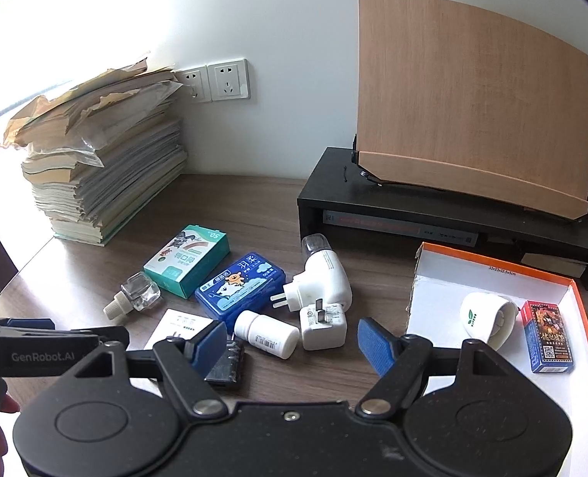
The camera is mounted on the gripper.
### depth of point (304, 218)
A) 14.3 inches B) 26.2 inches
A

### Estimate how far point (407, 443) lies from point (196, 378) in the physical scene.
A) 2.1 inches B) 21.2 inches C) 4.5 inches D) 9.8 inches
A

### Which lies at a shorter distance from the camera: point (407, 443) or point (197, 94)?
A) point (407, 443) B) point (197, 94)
A

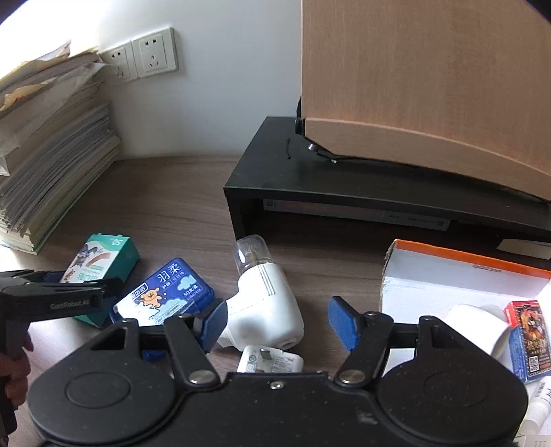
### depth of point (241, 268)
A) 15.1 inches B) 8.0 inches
B

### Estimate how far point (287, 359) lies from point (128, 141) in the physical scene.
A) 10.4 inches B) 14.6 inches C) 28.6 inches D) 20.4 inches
D

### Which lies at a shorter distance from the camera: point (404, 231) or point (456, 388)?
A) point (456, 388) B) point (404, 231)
A

